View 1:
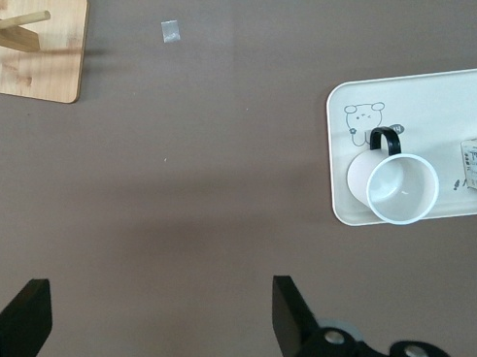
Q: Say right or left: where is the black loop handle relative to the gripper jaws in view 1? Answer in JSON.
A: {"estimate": "right"}
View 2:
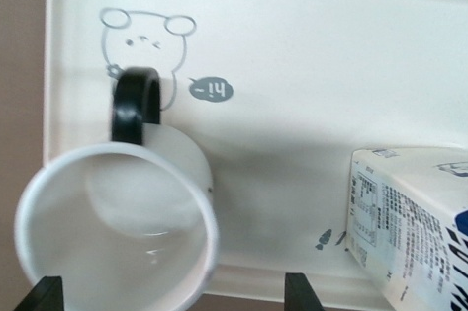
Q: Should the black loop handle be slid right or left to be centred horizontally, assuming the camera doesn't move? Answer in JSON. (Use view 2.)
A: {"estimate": "right"}
